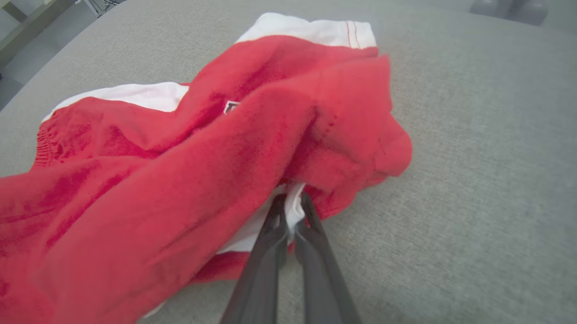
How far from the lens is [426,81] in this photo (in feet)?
0.492

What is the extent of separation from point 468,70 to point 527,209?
0.330 ft

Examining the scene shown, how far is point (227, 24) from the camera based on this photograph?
0.721ft

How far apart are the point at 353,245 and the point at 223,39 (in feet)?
0.699

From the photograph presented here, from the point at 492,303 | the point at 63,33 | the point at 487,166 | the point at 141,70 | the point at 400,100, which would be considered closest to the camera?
the point at 492,303

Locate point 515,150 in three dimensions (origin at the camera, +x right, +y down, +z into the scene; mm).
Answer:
(119, -15, 112)

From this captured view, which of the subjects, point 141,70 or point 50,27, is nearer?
point 141,70

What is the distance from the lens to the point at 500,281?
0.090 metres

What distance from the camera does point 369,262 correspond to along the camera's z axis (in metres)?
0.108

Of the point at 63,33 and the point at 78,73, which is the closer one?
the point at 78,73

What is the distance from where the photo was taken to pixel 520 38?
0.152 m

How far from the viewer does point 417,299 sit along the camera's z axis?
95 mm

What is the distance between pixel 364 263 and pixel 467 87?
13.1cm

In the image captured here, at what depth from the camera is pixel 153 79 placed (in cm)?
20.9

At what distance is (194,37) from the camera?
22.6cm

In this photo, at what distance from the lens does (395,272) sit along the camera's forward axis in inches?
4.03

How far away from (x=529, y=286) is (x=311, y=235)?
0.095 metres

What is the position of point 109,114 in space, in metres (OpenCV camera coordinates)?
(-0.128, -0.046, 0.155)

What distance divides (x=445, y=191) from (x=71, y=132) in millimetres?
251

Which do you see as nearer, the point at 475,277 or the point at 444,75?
the point at 475,277

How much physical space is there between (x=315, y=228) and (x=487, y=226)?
8.3cm

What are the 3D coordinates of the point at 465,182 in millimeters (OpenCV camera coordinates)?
(91, 2, 112)

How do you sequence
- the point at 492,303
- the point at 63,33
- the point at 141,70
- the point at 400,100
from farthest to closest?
1. the point at 63,33
2. the point at 141,70
3. the point at 400,100
4. the point at 492,303
